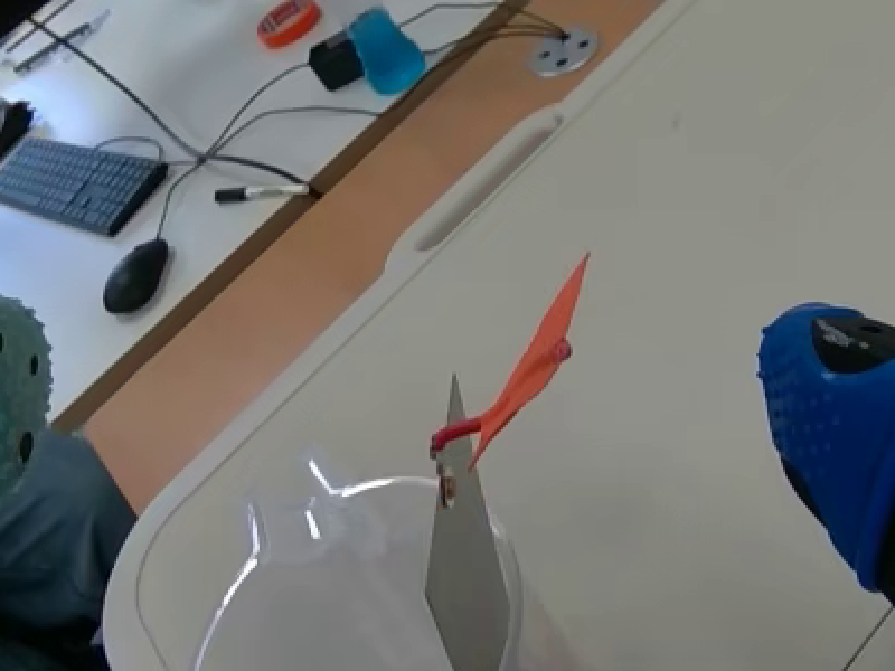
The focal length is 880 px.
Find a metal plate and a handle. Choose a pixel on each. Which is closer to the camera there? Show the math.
Metal plate: pixel (553, 59), depth ≈ 89.1 cm
Handle: pixel (529, 137), depth ≈ 47.3 cm
Comparison: 47.3 < 89.1
Answer: handle
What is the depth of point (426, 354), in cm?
38.8
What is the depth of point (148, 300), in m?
0.917
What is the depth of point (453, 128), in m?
0.892
